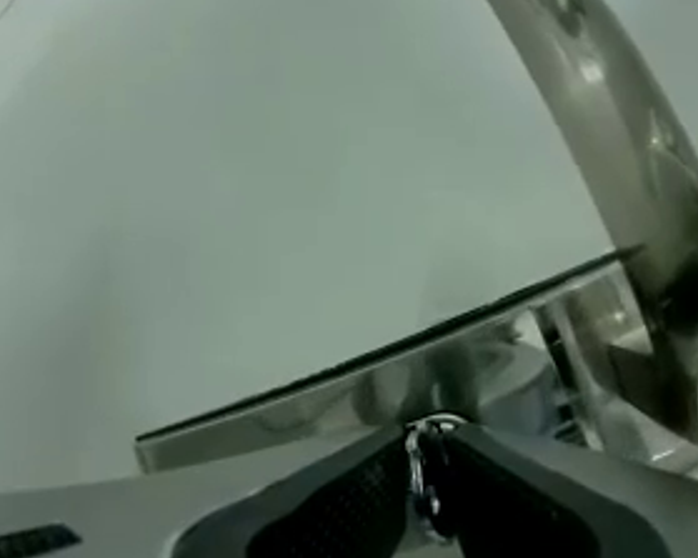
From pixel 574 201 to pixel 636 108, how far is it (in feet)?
0.230

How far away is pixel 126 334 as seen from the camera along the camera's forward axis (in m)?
0.180

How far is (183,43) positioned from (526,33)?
191 millimetres

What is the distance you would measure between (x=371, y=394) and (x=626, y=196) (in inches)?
4.10

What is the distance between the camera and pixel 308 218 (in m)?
0.152

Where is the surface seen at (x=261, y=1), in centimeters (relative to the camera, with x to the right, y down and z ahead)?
(-5.2, -14.4, 17.1)

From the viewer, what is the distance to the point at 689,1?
10.1 centimetres

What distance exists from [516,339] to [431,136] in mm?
84

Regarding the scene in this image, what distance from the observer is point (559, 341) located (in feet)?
0.368

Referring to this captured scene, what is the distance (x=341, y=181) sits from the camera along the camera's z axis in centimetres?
14.9

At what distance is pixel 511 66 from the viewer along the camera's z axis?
5.07 inches

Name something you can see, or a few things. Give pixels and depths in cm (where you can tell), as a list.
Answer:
- door handle (626, 158): 5.9 cm
- key (421, 484)
- lock plate (303, 414): 14.3 cm

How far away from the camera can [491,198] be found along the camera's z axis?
0.129m

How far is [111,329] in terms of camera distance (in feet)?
0.604

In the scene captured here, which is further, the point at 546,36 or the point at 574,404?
the point at 574,404

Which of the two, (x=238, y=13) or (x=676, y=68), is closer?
(x=676, y=68)

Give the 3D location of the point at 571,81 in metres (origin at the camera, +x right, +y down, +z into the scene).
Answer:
(0.047, -0.043, 0.064)
